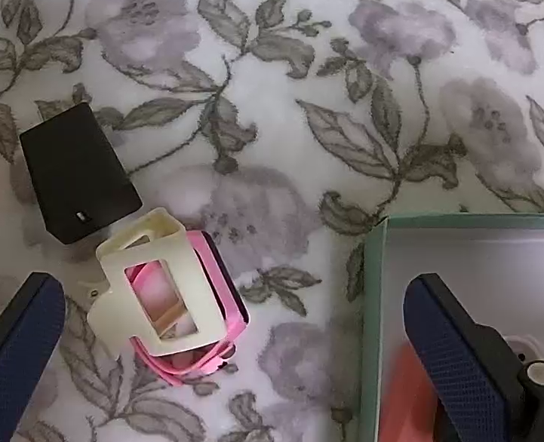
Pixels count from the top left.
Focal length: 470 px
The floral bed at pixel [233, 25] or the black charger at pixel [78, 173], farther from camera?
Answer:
the floral bed
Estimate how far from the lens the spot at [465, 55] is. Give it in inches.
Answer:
about 10 in
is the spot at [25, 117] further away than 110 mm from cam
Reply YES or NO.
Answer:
YES
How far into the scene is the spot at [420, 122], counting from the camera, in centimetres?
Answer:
about 24 cm
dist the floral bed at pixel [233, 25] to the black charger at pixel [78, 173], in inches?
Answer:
about 5 in
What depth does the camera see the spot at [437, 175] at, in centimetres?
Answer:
about 23 cm
